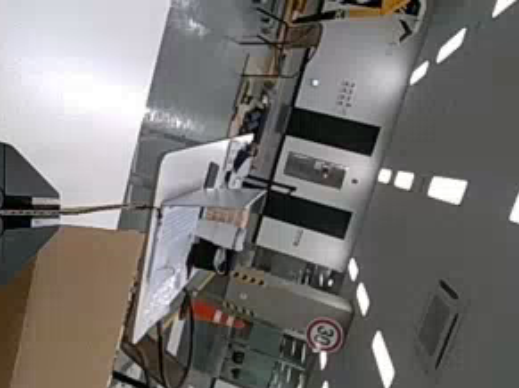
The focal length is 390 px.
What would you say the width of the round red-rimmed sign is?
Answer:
0.43 metres
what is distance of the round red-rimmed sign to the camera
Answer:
4.80 metres
